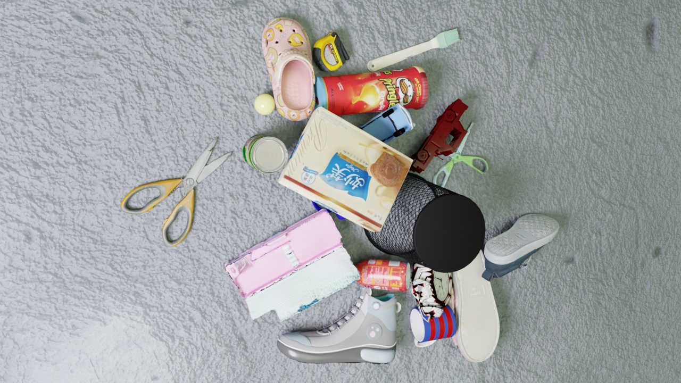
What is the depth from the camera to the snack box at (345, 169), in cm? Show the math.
Edges: (297, 143), (397, 195)
True size across the view ~ 20.8 cm
Size in pixels = sqrt((397 - 297)**2 + (195 - 143)**2) = 113 px
Focal length ~ 490 px
Depth = focal length * true size / size in pixels = 490 * 20.8 / 113 = 90.2 cm
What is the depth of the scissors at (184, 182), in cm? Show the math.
Edges: (231, 153), (163, 239)
True size across the view ~ 20.5 cm
Size in pixels = sqrt((231 - 163)**2 + (239 - 153)**2) = 110 px
Depth = focal length * true size / size in pixels = 490 * 20.5 / 110 = 91.3 cm
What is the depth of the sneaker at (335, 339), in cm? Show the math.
Edges: (278, 338), (396, 340)
True size across the view ~ 24.7 cm
Size in pixels = sqrt((396 - 278)**2 + (340 - 338)**2) = 118 px
Depth = focal length * true size / size in pixels = 490 * 24.7 / 118 = 102.6 cm
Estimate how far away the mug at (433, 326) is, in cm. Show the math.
Edges: (410, 325), (457, 325)
True size across the view ~ 10.5 cm
Size in pixels = 457 - 410 = 47 px
Depth = focal length * true size / size in pixels = 490 * 10.5 / 47 = 109.5 cm
